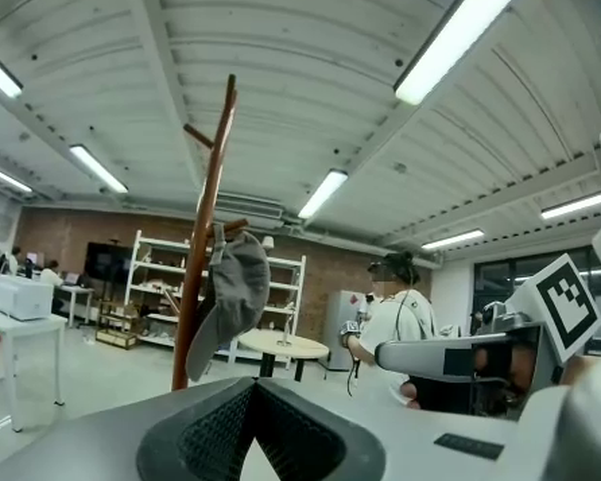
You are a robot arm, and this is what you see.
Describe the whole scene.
This is a large indoor workspace with a white ribbed ceiling, long strip lights and a brown brick wall at the back. A cap hangs on a wooden stand in front of the camera, with shelves and a pale table behind it. A person in a white top is on the right near some equipment, and other people are at desks on the far left.
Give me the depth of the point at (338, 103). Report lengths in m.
1.70
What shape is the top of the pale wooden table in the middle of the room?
The tabletop is round.
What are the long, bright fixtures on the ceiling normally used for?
They are used to light up the room.
